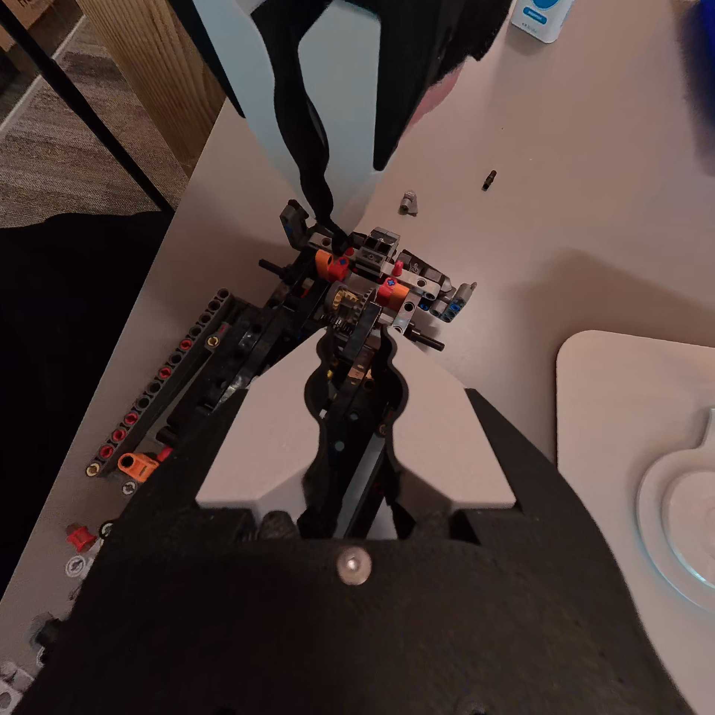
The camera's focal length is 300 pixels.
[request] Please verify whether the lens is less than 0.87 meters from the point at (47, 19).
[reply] no
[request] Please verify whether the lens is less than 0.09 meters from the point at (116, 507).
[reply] no
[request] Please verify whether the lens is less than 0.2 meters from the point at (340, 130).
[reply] yes
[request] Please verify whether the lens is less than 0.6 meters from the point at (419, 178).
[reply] yes
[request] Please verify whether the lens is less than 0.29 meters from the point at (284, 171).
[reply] yes
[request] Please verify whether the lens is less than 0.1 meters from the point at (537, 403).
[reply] no
